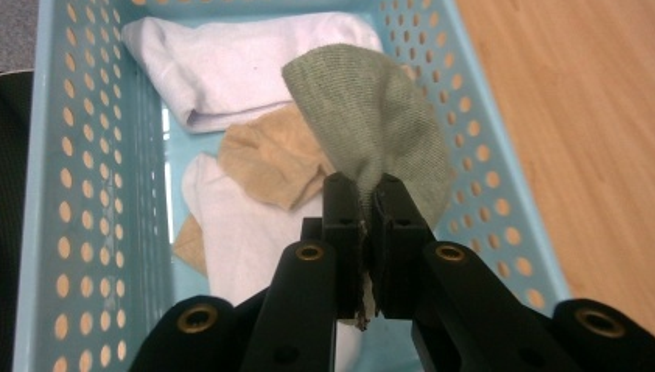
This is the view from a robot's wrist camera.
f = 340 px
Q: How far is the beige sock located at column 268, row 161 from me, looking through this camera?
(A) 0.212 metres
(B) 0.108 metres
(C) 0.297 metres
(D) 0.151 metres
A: (A)
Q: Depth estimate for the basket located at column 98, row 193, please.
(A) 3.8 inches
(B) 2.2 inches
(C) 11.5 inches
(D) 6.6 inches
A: (D)
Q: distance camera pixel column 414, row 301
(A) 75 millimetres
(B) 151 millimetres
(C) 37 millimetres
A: (A)
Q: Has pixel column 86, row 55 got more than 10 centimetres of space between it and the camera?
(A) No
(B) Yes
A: (B)
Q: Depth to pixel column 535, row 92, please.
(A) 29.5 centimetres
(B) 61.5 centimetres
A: (A)
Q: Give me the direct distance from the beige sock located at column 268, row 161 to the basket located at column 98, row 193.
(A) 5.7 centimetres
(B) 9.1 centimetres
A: (B)
